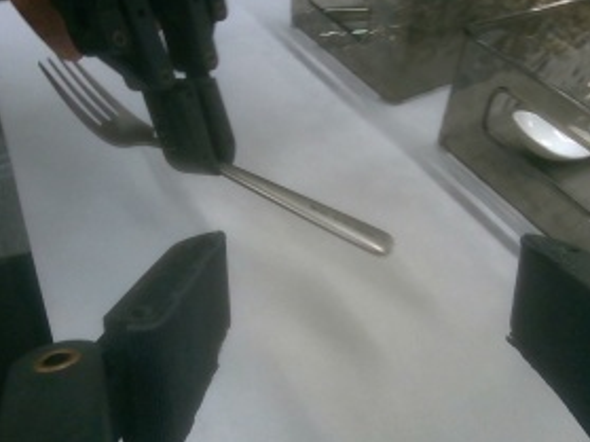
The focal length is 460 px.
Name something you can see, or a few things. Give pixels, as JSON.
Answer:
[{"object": "trays", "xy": [557, 168]}]

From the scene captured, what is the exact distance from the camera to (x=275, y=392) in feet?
0.627

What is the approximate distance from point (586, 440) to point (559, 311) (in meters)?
0.136

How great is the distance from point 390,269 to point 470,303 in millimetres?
43

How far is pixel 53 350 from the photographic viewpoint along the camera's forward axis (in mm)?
69

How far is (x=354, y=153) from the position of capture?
294 millimetres

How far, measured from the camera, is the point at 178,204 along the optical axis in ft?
0.870

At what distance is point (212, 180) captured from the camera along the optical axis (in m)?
0.277

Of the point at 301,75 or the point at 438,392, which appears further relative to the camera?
the point at 301,75

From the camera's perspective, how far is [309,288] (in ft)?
0.741

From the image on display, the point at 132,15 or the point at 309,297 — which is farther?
the point at 309,297

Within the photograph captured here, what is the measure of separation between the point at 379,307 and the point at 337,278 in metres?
0.026

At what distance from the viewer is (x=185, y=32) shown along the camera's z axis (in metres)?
0.199

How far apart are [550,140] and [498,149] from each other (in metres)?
0.046

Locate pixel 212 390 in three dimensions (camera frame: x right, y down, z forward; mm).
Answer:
(-34, 71, 192)

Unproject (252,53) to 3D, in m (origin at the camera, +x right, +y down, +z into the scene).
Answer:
(-0.033, -0.134, 0.374)

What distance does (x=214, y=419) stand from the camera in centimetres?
18.4

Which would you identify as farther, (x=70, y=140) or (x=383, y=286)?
(x=70, y=140)
